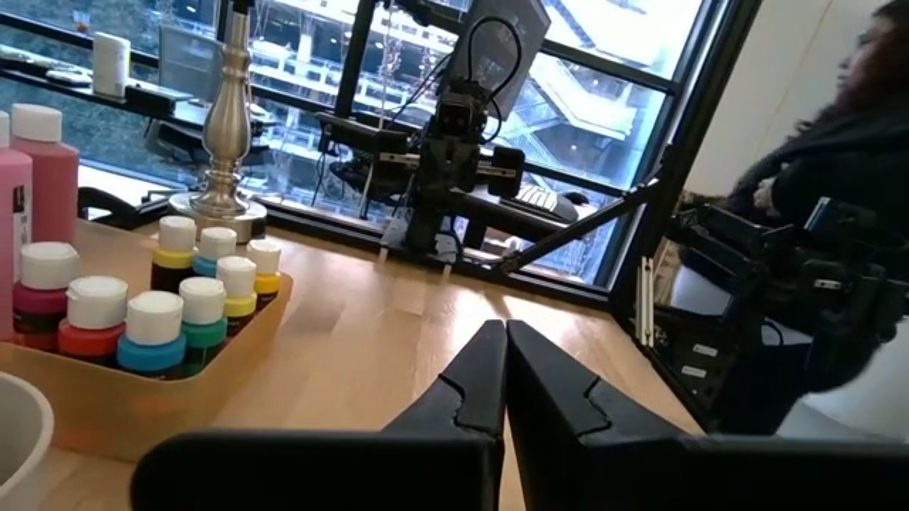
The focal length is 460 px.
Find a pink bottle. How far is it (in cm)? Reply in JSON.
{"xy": [36, 119], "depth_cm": 33.7}
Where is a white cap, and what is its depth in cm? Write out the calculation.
Location: (49, 256)
Opposite edges: (49, 242), (49, 288)
Size in pixels = 288 - 242 = 46 px
Actual size ~ 3.0 cm
Depth = focal length * actual size / size in pixels = 460 * 3.0 / 46 = 30.0 cm
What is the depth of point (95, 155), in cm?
313.1
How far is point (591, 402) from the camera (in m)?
0.066
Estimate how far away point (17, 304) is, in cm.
27.5
